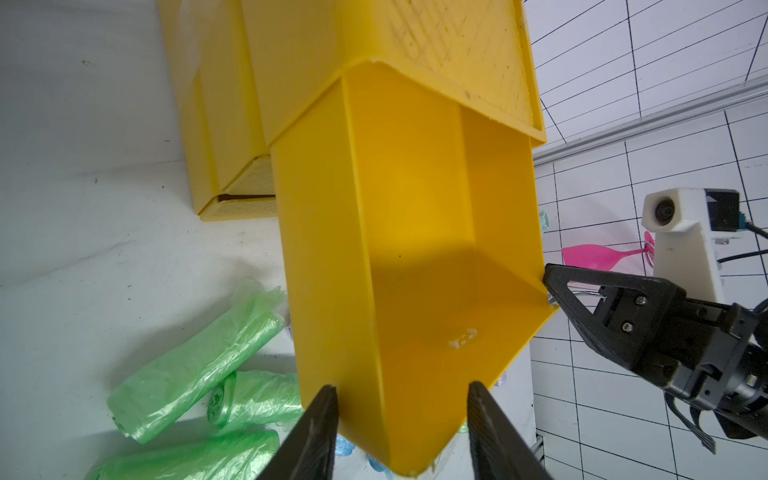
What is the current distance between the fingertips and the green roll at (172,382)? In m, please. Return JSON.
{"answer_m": 0.171}
